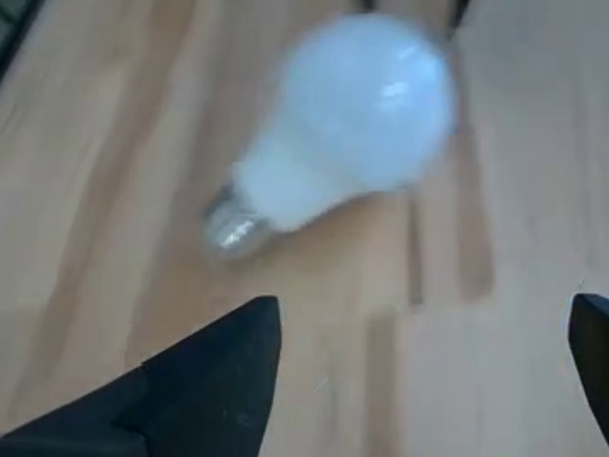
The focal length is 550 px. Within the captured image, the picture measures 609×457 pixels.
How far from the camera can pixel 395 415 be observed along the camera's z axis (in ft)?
0.501

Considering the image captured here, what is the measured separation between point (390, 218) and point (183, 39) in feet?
0.589

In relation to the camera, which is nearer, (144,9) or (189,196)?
(189,196)

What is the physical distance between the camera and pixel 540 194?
0.563 feet

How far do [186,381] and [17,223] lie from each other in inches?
8.98

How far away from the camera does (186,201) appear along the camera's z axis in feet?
0.768

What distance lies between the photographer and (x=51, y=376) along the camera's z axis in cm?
21.0

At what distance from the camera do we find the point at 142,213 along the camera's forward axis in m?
0.240

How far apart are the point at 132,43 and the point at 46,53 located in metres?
0.068

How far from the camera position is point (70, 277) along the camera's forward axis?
0.771ft

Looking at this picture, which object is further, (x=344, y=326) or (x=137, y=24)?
(x=137, y=24)

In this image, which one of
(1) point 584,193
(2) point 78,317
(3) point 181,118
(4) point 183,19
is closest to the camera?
(1) point 584,193

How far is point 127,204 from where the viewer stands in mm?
247

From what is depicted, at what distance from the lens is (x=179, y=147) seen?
256 mm

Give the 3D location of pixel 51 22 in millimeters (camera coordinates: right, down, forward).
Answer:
(-163, -134, 378)

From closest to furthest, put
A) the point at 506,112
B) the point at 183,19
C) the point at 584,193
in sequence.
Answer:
the point at 584,193, the point at 506,112, the point at 183,19

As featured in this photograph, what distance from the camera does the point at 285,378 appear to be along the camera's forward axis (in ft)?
0.567

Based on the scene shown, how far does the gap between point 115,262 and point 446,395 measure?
0.143 metres

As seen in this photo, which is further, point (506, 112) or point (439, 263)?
point (506, 112)

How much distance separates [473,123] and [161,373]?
0.159 metres

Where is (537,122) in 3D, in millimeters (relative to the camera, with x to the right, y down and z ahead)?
(84, -38, 188)

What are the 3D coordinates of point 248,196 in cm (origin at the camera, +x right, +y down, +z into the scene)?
(-1.7, -1.0, 18.2)

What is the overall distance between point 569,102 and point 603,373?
13.1cm
